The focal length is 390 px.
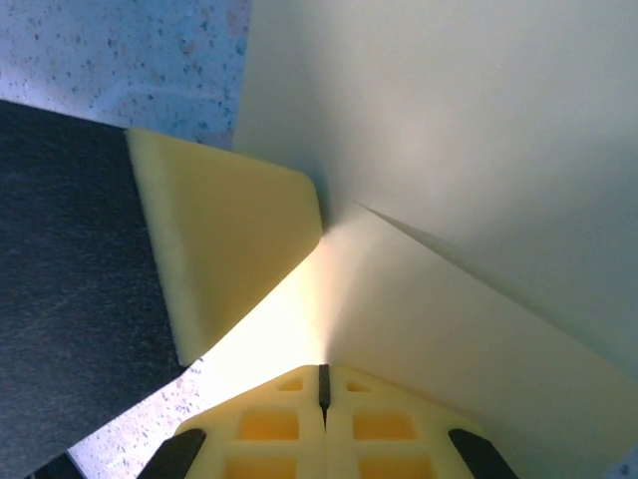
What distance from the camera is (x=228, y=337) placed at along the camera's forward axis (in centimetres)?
12.1

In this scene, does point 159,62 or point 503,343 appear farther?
point 159,62

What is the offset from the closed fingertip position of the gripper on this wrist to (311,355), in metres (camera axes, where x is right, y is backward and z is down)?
(-0.004, -0.007, -0.006)

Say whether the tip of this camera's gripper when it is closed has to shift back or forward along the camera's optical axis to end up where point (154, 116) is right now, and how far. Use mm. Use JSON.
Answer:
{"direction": "forward", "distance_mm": 24}

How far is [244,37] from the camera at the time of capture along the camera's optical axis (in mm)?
88

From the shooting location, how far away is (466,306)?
72mm

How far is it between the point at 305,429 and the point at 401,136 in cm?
5.3

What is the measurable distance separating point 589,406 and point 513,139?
4.5cm

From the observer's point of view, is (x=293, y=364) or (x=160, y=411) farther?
(x=160, y=411)

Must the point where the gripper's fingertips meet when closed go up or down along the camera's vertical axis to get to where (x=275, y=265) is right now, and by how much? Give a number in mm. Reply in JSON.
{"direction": "up", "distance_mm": 31}

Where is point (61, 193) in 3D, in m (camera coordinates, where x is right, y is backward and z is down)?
(-0.032, -0.047, -0.006)

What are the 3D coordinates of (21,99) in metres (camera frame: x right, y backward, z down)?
(-0.138, -0.178, -0.066)

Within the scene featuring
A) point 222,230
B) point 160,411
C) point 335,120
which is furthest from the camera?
point 160,411

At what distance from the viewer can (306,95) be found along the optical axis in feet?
0.27

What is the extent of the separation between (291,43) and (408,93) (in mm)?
29

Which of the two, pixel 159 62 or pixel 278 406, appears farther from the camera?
pixel 159 62

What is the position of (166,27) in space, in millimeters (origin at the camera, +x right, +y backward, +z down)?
(-41, -104, -58)

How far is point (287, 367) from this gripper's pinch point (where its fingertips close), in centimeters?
1.8

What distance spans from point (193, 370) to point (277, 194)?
96 mm

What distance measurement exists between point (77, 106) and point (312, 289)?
12.2 cm

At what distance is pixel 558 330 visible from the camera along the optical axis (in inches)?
2.48

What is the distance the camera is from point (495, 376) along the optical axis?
0.07 m

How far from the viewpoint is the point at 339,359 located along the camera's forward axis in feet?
0.31

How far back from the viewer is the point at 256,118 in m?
0.09

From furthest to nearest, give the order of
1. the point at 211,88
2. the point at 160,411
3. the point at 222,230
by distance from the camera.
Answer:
the point at 160,411 > the point at 211,88 > the point at 222,230

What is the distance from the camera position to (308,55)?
7.9 centimetres

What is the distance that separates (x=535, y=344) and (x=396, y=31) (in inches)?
2.32
